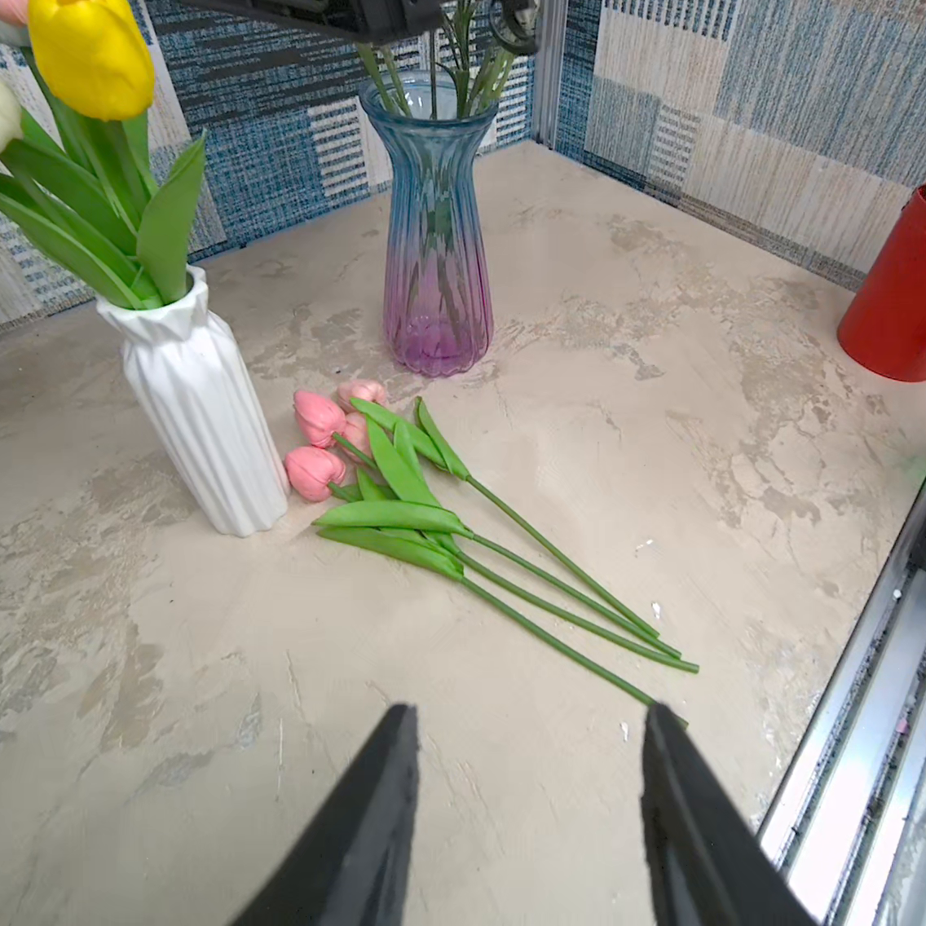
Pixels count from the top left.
Input: Keeping the camera still, which direction would the yellow tulip located at (90,47) have to move to be centred left-to-right in the image? Answer left or right.
Output: right
Input: If the camera stays put, does the pink tulip located at (312,465) need to go right or left to end up horizontally centred?
Output: right
Input: What displacement of the pink tulip located at (312,465), in camera-frame left/right, up/down and forward/back, would make it coincide with the white vase located at (187,373)? Report lengths in cm. Roughly is fine. Positive means right and up and forward.
Output: (-2, +5, -11)
